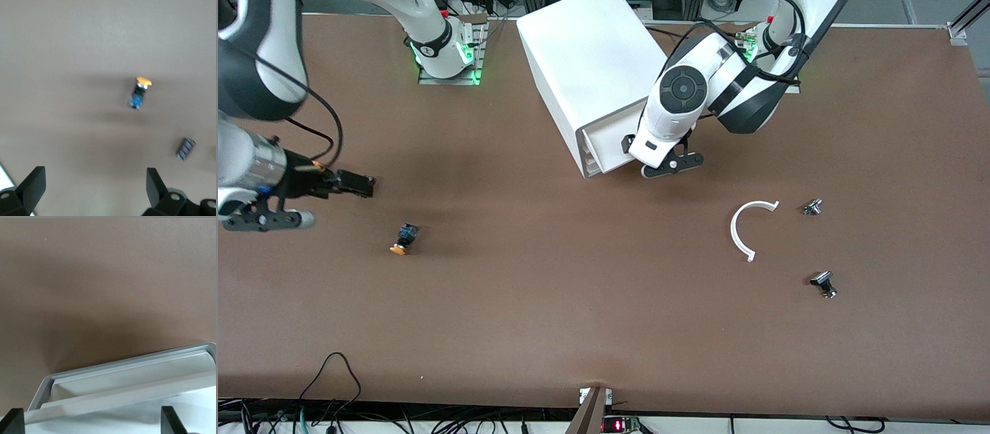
required lateral move for the drawer @ x=154, y=430:
right
fingertips to the drawer @ x=154, y=430 along approach axis:
0.005 meters
gripper-frame up/down to the drawer @ x=154, y=430:
down by 0.016 meters
